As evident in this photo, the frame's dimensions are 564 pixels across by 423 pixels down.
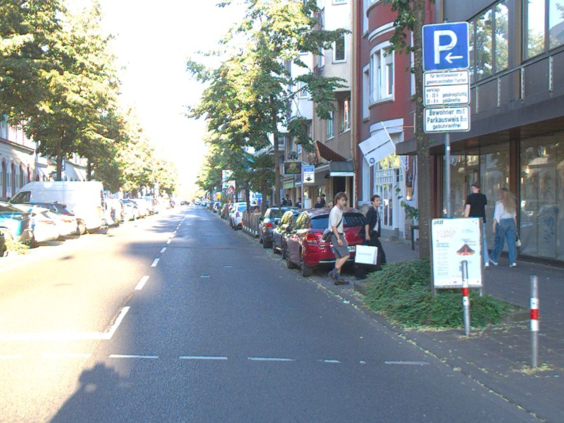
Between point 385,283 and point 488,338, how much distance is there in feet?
11.7

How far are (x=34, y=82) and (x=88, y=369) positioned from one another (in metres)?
20.5

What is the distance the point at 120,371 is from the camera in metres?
7.52

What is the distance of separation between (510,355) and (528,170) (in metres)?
11.5

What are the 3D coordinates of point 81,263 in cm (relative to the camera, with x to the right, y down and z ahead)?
(-546, 135, 2199)

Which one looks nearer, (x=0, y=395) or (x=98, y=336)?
(x=0, y=395)

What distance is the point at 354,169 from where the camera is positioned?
38.8m

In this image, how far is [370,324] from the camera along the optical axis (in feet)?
37.2

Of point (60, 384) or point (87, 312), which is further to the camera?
point (87, 312)

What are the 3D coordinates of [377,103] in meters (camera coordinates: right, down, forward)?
(3.65, -3.96, 32.02)

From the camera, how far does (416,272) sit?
13.0m

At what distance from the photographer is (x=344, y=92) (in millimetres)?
40584

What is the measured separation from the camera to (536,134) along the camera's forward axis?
18.9 m

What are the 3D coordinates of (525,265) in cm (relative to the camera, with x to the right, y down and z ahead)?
(527, 112, 1839)

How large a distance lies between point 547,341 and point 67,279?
1070 centimetres

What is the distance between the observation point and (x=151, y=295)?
45.8 ft

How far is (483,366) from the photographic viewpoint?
27.5 feet

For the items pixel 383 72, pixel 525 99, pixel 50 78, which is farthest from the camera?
pixel 383 72

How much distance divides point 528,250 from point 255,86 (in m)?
18.0

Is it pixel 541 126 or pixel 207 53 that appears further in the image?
pixel 207 53

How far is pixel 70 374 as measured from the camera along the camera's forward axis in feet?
24.4

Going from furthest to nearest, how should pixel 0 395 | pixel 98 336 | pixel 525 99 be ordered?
pixel 525 99 > pixel 98 336 > pixel 0 395

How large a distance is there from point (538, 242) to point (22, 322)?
1245cm
